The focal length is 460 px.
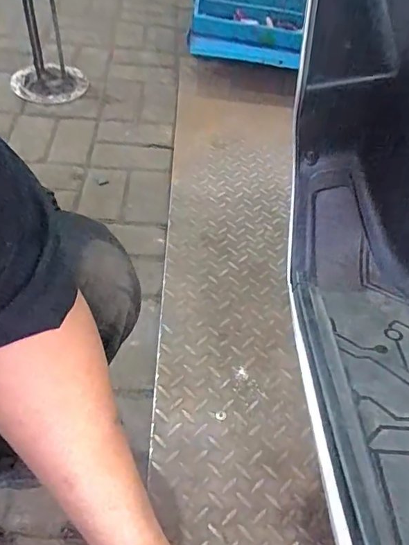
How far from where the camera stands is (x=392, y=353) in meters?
0.381

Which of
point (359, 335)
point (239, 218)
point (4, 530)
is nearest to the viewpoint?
point (359, 335)

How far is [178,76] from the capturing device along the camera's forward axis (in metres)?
1.553

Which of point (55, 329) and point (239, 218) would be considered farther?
point (239, 218)

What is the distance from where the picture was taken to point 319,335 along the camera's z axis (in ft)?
1.310

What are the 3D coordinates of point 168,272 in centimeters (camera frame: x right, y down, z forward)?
(-7.3, 0.4, 93.7)

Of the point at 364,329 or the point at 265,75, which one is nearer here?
the point at 364,329

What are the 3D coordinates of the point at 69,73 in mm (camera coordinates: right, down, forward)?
(-402, -585, 1471)

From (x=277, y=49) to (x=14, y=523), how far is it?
4.359 ft

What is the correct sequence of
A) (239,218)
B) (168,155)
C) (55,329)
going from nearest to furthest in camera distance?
(55,329), (239,218), (168,155)

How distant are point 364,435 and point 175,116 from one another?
4.000 ft

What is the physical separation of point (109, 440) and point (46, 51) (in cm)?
146.6

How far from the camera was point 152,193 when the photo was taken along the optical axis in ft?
3.675

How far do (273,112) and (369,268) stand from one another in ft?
3.410

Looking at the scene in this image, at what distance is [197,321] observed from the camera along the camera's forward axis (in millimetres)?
851

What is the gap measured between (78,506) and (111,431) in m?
0.057

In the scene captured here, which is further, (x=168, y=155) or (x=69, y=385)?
(x=168, y=155)

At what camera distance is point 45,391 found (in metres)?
0.307

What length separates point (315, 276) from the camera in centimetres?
46.5

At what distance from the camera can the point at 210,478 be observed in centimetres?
65.0

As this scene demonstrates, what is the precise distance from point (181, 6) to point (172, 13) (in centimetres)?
4.8

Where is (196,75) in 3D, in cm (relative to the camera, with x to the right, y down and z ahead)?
(-2.3, -63.1, 158.7)

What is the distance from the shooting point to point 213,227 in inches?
40.80
